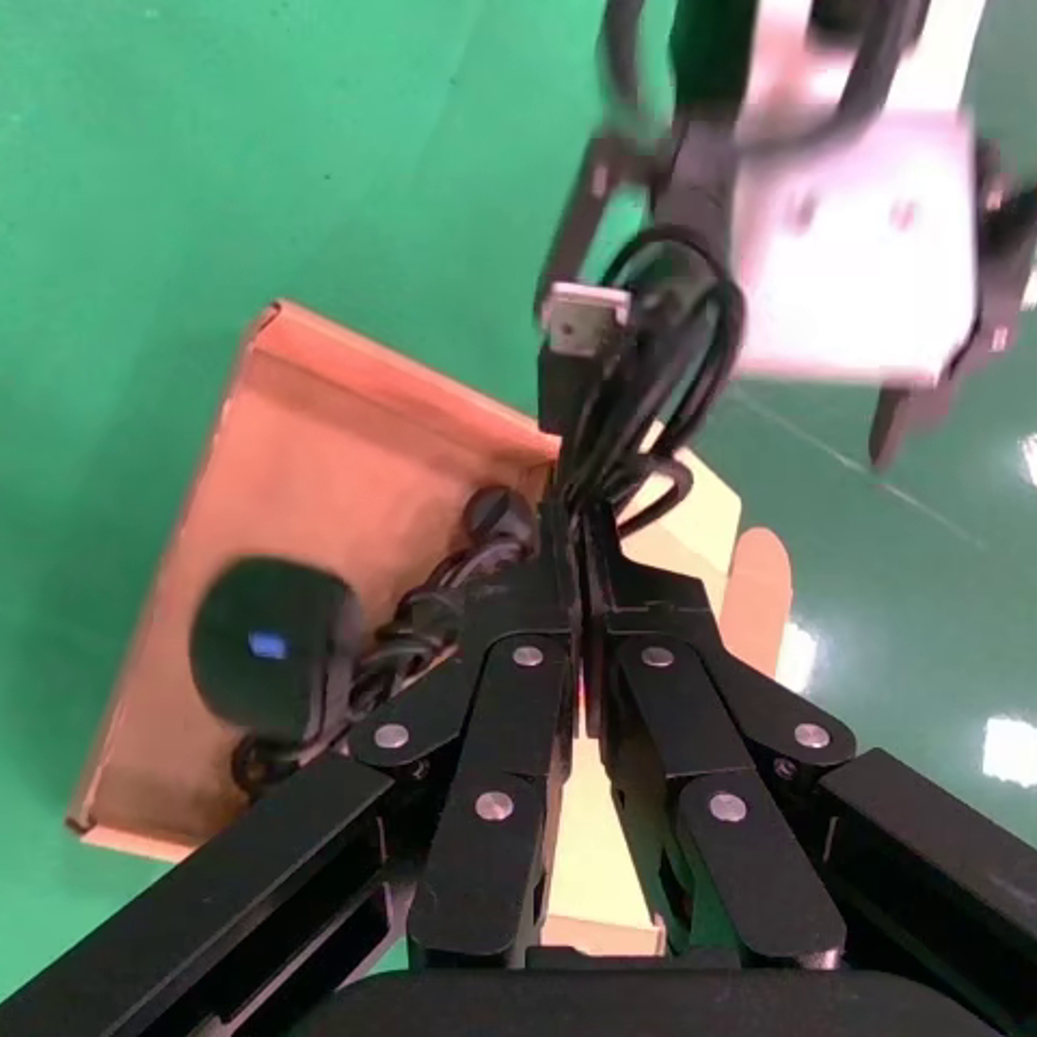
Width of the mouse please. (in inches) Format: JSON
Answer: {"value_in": 2.8}
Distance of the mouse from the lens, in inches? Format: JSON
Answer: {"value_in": 16.6}
